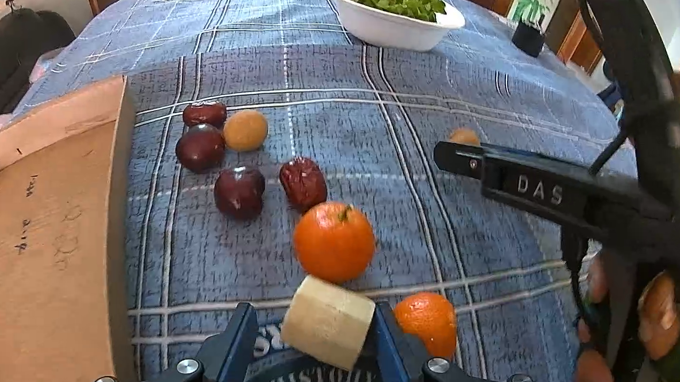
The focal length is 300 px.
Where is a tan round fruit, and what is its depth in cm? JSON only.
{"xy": [245, 130], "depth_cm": 15.9}
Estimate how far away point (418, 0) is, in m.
0.213
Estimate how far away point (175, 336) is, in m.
0.120
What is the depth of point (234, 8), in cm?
28.7
